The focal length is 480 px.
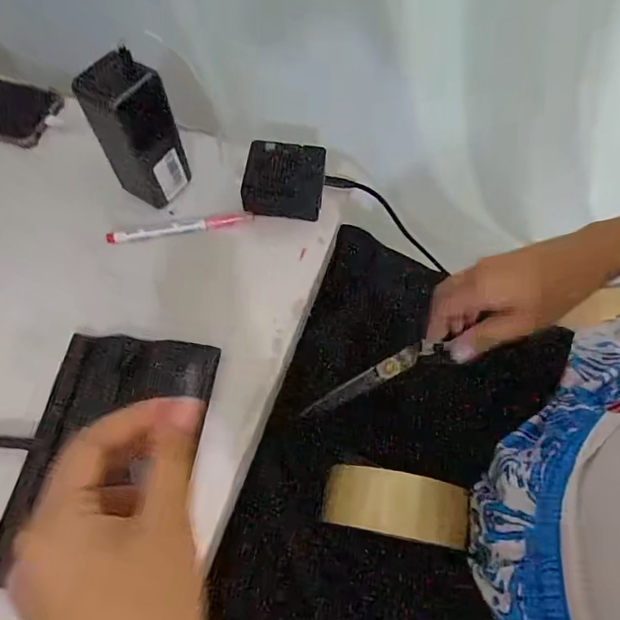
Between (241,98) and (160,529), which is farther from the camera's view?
(241,98)

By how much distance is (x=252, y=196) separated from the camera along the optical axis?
1.539 feet

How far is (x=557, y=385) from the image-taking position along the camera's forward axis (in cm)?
41.9

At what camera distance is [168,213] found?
0.48 metres

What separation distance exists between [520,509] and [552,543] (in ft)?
0.10

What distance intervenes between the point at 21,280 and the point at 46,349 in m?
0.08

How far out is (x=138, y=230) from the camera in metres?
0.47

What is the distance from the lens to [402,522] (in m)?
0.38

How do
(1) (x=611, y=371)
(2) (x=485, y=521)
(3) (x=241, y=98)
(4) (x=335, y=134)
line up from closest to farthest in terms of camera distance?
(2) (x=485, y=521)
(1) (x=611, y=371)
(4) (x=335, y=134)
(3) (x=241, y=98)

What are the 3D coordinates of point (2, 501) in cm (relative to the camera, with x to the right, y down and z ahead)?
(-22.4, 13.9, 35.9)

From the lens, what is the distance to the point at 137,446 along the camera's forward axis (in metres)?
0.21

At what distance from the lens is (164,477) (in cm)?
20.3

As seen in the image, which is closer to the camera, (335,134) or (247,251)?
(247,251)

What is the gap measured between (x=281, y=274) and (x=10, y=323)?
0.24 metres

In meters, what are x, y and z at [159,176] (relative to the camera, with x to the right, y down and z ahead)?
(-0.142, -0.127, 0.457)

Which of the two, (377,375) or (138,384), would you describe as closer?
(138,384)

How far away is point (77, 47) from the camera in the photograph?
838 millimetres

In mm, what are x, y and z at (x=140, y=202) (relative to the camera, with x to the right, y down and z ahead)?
(-167, -106, 478)

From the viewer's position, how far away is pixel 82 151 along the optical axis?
460 mm

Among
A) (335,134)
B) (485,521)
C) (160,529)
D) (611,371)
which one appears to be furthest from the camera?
(335,134)

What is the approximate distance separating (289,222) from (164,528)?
1.105ft

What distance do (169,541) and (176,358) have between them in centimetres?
22.4

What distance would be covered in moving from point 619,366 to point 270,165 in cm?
37.7
